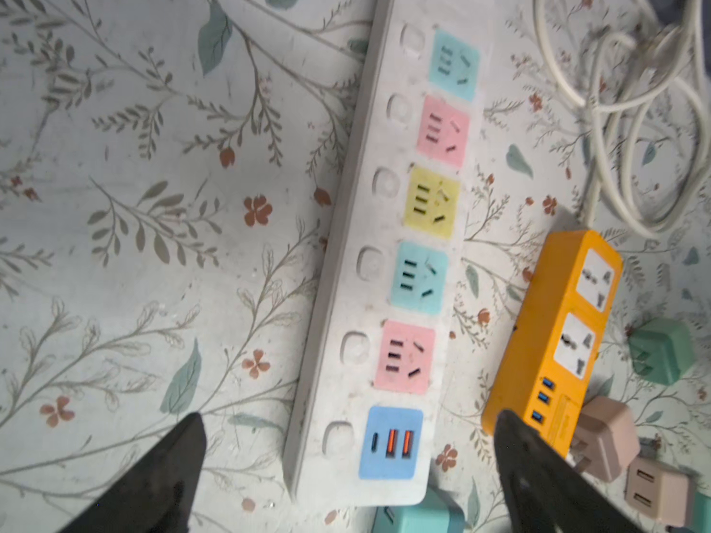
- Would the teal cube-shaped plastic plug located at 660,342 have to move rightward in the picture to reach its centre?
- no
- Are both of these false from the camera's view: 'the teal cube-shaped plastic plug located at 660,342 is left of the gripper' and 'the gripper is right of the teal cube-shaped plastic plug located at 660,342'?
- yes
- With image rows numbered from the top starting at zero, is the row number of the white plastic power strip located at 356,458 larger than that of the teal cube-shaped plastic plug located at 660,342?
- yes
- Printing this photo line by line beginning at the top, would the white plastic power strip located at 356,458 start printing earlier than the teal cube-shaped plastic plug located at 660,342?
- no
